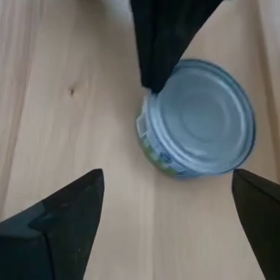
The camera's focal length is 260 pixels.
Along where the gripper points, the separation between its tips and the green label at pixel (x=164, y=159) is 5 centimetres.
